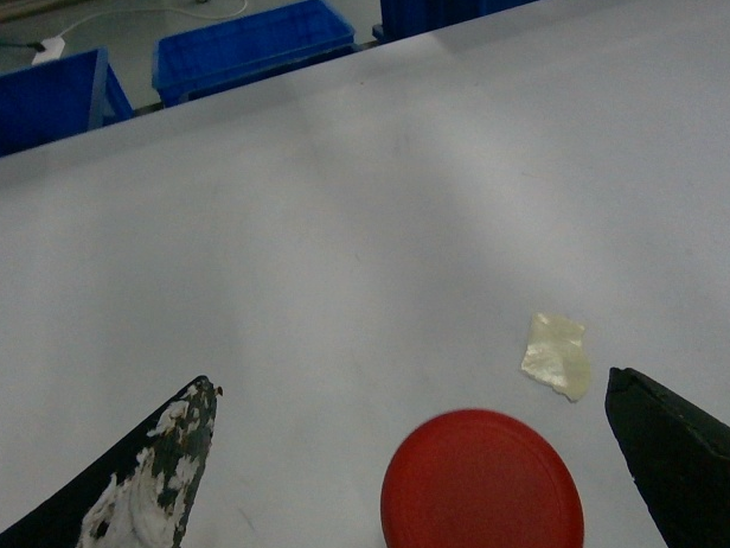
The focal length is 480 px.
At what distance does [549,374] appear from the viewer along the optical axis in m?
0.178

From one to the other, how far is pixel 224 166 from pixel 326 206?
0.069 metres

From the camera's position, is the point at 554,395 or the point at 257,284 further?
the point at 257,284

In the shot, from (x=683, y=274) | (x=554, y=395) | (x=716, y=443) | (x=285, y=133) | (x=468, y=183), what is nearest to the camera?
(x=716, y=443)

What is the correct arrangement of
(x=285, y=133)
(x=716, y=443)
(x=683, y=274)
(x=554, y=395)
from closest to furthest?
(x=716, y=443), (x=554, y=395), (x=683, y=274), (x=285, y=133)

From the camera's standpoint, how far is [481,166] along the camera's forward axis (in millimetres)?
249

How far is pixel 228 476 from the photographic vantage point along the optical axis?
6.62 inches

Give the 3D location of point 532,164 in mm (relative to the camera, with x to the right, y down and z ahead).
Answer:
(87, -57, 246)

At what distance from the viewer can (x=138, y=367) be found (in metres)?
0.198

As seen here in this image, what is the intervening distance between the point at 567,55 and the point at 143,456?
1.066 feet

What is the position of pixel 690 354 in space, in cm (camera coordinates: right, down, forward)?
(12.4, 3.0, 17.8)

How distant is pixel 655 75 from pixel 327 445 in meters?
0.282

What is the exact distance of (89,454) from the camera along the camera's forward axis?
0.178m

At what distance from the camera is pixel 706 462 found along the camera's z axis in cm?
7.4

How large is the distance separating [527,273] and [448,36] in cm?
20.2

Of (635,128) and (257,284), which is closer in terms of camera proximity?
(257,284)

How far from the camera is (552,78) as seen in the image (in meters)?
0.288

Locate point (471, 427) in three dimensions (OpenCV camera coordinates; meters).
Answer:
(0.021, 0.031, 0.094)

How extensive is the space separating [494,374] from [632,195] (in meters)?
0.120

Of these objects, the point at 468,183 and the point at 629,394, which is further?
the point at 468,183

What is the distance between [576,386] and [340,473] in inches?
3.61

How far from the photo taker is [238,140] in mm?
281

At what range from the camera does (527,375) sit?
0.588 ft
